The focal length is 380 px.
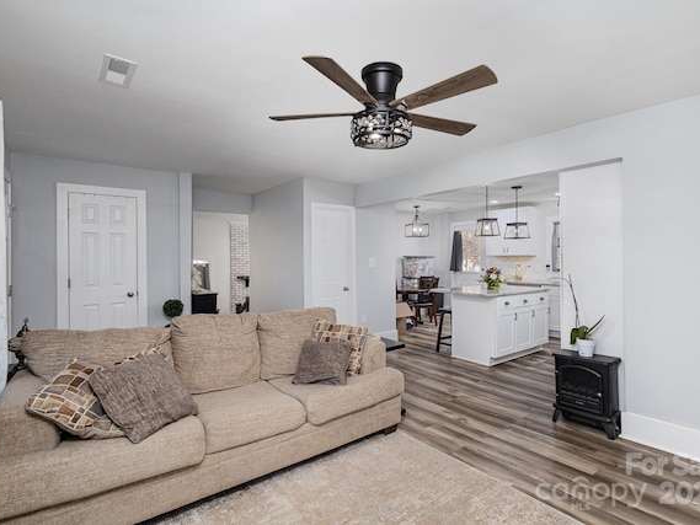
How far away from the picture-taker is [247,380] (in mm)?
2862

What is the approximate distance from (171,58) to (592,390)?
3837 mm

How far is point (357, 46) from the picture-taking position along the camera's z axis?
6.90 feet

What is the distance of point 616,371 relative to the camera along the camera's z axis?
306cm

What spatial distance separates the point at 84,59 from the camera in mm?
2329

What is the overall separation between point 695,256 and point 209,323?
3.56m

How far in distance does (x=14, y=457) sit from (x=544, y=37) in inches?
130

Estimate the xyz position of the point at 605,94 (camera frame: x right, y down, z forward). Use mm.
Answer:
(1852, -1218, 2686)

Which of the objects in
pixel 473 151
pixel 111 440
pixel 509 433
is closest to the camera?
pixel 111 440

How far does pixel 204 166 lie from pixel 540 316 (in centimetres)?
522

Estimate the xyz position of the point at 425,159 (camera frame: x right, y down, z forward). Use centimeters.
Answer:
(90, -123, 447)

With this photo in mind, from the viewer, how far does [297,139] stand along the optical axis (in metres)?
3.79

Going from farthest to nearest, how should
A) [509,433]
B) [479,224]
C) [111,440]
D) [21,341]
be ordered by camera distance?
[479,224] > [509,433] > [21,341] > [111,440]

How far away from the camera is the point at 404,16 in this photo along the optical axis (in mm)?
1846

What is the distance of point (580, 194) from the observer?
3.49 metres

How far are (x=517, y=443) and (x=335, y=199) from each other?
409 cm

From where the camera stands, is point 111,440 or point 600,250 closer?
point 111,440

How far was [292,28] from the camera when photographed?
196cm

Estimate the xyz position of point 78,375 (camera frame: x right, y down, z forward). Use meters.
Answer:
(-1.45, 0.61, 2.06)

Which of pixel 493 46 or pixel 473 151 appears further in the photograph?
pixel 473 151

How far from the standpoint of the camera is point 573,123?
326cm

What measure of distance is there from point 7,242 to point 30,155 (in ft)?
3.49

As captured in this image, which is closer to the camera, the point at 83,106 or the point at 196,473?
the point at 196,473
